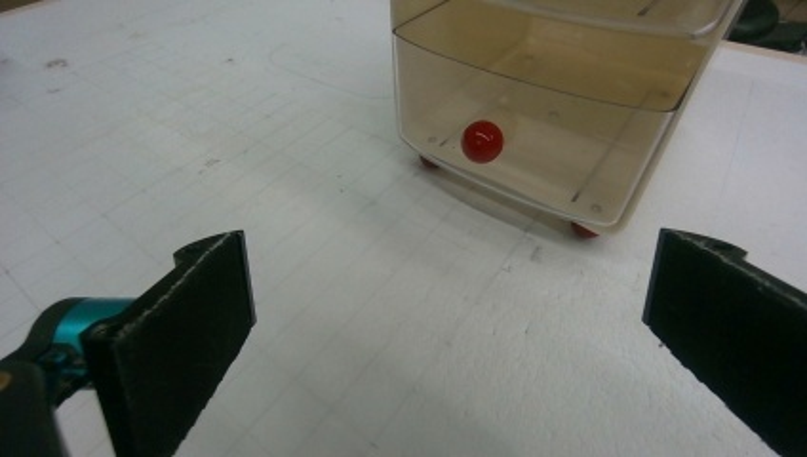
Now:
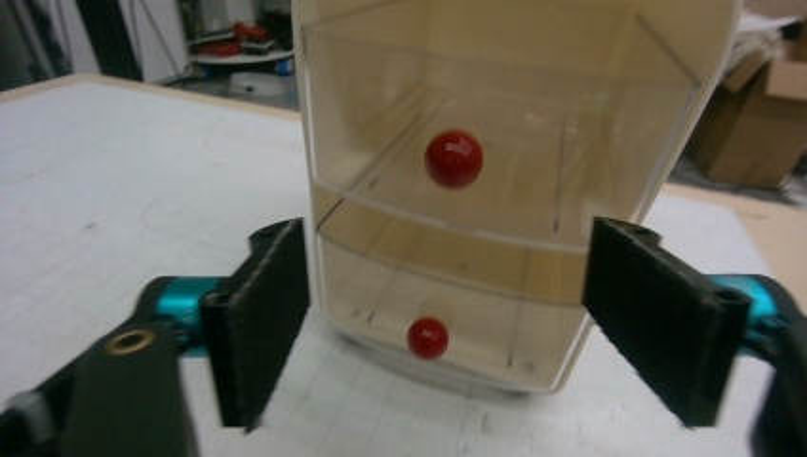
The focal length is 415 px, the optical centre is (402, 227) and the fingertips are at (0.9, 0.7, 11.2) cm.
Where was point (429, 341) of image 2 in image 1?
[481, 141]
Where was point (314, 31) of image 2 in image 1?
out of view
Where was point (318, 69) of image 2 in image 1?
out of view
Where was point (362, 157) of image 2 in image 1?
out of view
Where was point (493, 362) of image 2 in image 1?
[556, 195]
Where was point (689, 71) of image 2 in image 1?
out of view
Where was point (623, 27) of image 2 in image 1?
out of view
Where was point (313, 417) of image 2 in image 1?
[375, 218]
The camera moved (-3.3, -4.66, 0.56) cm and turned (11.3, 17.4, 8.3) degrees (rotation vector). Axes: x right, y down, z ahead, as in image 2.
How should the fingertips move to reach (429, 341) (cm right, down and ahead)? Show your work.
Same point in image 1: (481, 141)
Lens distortion: small
Corrected for the turn = (481, 141) rotated by (-11.3, -17.4, -8.3) degrees = (347, 224)
Disparity in y = 224 - 341 = -117 px
Pixels from centre = 224 - 227 = -3 px
Depth = (focal length * move down - pixels from centre * move ahead) / disparity = (415 * (-4.66) - (-3) * 0.56) / (-117) = (-1933.9 - (-1.68)) / (-117) = -1932.22 / (-117) = 16.5 cm
Right of the camera = (x - centre x) * depth / focal length = (429 - 402) * 16.5 / 415 = 1.1 cm
Down from the camera = (y - centre y) * depth / focal length = (341 - 227) * 16.5 / 415 = 4.5 cm
From the fingertips = (right, down, depth) - fingertips = (1.1, 4.5, 16.5) - (0.9, 0.7, 11.2) = (0.2, 3.8, 5.3) cm
If I closed now, would that point be between the fingertips? no
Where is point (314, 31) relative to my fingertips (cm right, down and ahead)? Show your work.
Same point in image 1: out of view, so can't triangulate
Depth by eye ≈ 14.5 cm
Right of the camera = (x - centre x) * depth / focal length = (314 - 402) * 14.5 / 415 = -3.1 cm
Down from the camera = (y - centre y) * depth / focal length = (31 - 227) * 14.5 / 415 = -6.8 cm
From the fingertips = (right, down, depth) - fingertips = (-3.1, -6.8, 14.5) - (0.9, 0.7, 11.2) = (-4.0, -7.5, 3.3) cm
If I closed now, would that point be between the fingertips? no
